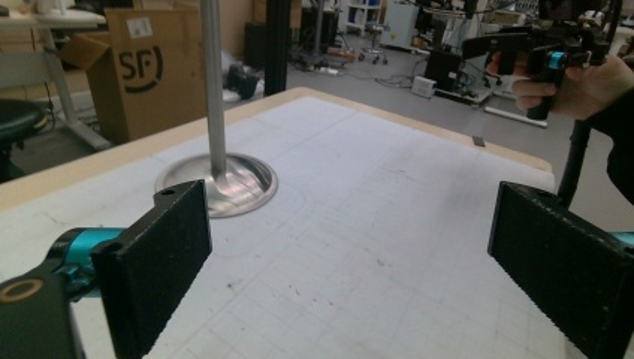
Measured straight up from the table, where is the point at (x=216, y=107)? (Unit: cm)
10.2
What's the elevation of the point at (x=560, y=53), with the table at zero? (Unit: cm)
20.1
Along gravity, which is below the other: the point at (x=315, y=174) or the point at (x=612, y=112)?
point at (x=315, y=174)
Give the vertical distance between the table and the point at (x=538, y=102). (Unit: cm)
14.1
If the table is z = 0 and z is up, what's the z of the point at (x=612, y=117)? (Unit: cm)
13.8
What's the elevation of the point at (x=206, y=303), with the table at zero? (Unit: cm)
0.0
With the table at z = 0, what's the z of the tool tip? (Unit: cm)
16.9
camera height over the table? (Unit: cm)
23.3
